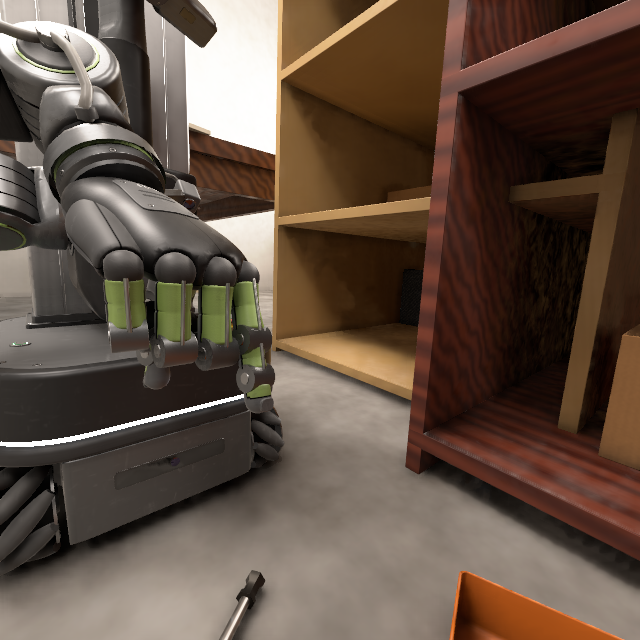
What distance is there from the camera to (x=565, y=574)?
409 mm

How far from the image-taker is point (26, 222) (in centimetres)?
38.6

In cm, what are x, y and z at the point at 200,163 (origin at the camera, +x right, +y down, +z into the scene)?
(-41.6, -54.4, 115.0)

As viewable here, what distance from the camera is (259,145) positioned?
368.9 cm

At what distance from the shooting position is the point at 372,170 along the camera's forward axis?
1.545m

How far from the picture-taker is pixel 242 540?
1.438ft

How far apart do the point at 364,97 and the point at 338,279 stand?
719 mm

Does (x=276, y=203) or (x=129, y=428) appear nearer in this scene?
(x=129, y=428)

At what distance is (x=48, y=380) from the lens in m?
0.345

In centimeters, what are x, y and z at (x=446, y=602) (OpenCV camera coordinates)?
(14.1, 31.5, 36.8)

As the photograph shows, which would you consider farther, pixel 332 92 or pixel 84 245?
pixel 332 92

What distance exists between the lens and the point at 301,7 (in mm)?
1185

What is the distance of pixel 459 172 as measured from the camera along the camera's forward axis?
0.521 meters

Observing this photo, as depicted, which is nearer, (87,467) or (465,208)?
(87,467)

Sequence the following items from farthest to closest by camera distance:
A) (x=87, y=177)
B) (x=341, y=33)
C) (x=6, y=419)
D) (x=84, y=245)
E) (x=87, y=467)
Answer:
(x=341, y=33) → (x=87, y=467) → (x=6, y=419) → (x=87, y=177) → (x=84, y=245)

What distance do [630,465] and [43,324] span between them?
0.944 m

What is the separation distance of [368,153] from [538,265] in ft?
3.229

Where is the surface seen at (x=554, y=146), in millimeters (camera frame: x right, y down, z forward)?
(479, -354, 675)

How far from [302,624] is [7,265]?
3302 mm

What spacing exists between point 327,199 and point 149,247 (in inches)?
52.68

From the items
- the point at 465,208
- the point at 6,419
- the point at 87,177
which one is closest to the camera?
the point at 87,177

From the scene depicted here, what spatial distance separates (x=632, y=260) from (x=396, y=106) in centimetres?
103.6

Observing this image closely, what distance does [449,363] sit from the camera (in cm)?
59.9
